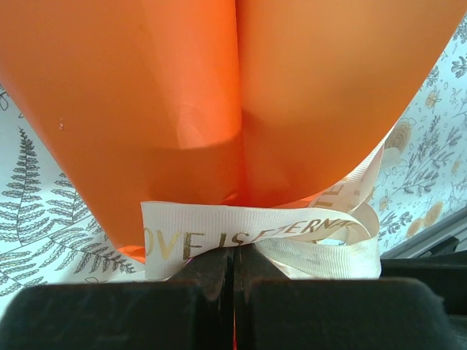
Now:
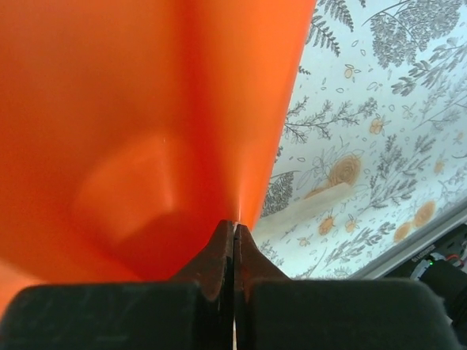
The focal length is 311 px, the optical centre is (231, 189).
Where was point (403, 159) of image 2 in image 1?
[437, 146]
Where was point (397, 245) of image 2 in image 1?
[407, 242]
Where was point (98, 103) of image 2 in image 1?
out of view
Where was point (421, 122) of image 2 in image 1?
[458, 112]
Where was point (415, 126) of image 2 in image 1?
[454, 114]
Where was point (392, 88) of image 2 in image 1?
[452, 64]
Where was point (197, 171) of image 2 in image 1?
hidden
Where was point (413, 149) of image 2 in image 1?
[446, 138]
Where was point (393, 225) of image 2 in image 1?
[411, 217]
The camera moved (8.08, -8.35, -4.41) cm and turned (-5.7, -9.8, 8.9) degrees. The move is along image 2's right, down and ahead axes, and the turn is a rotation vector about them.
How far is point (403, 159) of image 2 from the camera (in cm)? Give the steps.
In image 1: (437, 146)
Lens distortion: small
Without the rotation = (437, 146) rotated by (5.7, 9.8, -8.9) degrees = (517, 63)
Parallax in x = 517 − 403 = 114 px
Pixels from centre = 517 − 231 = 286 px
Depth = (focal length × move right − pixels from centre × move ahead) ÷ parallax = (311 × 8.08 − 286 × (-4.41)) ÷ 114 = (2512.88 − (-1261.26)) ÷ 114 = 3774.14 ÷ 114 = 33.1 cm
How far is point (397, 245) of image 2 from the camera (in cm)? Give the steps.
In image 1: (407, 242)
Lens distortion: small
Without the rotation = (407, 242) rotated by (5.7, 9.8, -8.9) degrees = (488, 180)
Parallax in x = 488 − 397 = 91 px
Pixels from centre = 488 − 231 = 257 px
Depth = (focal length × move right − pixels from centre × move ahead) ÷ parallax = (311 × 8.08 − 257 × (-4.41)) ÷ 91 = (2512.88 − (-1133.37)) ÷ 91 = 3646.25 ÷ 91 = 40.1 cm
